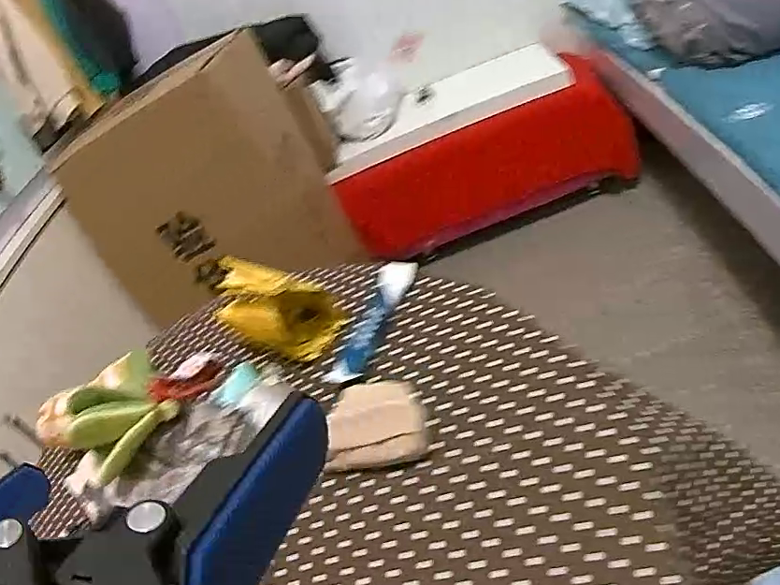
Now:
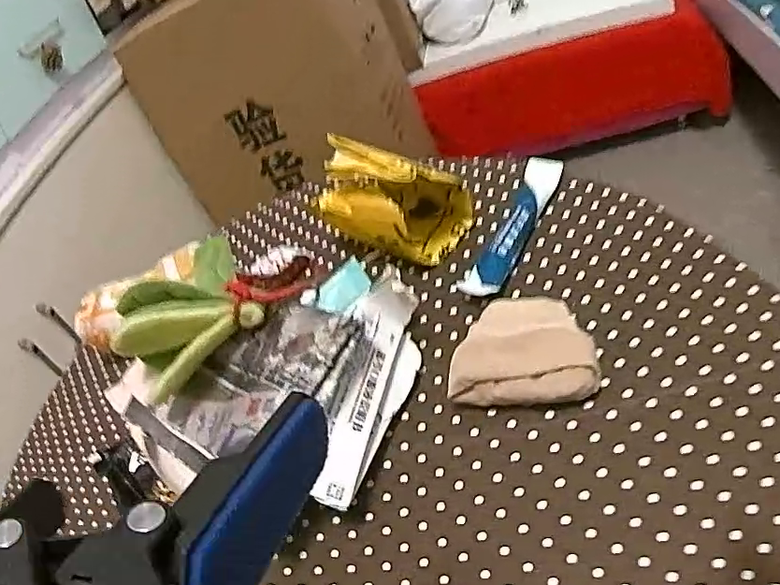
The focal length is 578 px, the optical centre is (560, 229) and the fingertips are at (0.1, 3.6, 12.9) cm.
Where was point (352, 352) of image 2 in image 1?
[240, 433]
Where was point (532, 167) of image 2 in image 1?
[388, 270]
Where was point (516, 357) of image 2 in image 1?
[363, 430]
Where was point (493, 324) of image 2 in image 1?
[347, 405]
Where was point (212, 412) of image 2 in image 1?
[147, 488]
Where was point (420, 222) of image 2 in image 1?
[304, 324]
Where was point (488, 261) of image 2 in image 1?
[353, 353]
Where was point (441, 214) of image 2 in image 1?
[319, 317]
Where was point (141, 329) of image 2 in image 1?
[85, 426]
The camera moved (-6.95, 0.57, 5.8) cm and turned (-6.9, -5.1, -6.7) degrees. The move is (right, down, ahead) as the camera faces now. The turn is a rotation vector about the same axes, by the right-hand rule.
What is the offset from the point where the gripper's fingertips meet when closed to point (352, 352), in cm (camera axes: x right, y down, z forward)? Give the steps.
In image 1: (240, 433)
Lens distortion: too large to triangulate
Depth ≈ 23.2 cm
Right of the camera ≈ -8.9 cm
Down from the camera ≈ 5.2 cm
From the fingertips = (right, down, depth) - fingertips = (-8.9, 5.2, 23.2) - (0.1, 3.6, 12.9) = (-9.0, 1.6, 10.3) cm
Is that point where the fingertips would close? no
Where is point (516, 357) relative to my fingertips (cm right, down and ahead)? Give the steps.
In image 1: (363, 430)
Lens distortion: too large to triangulate
Depth ≈ 24.2 cm
Right of the camera = (x - centre x) × depth / focal length = (516 - 560) × 24.2 / 578 = -1.8 cm
Down from the camera = (y - centre y) × depth / focal length = (357 - 229) × 24.2 / 578 = 5.4 cm
From the fingertips = (right, down, depth) - fingertips = (-1.8, 5.4, 24.2) - (0.1, 3.6, 12.9) = (-1.9, 1.8, 11.3) cm
Is that point where the fingertips would close? no
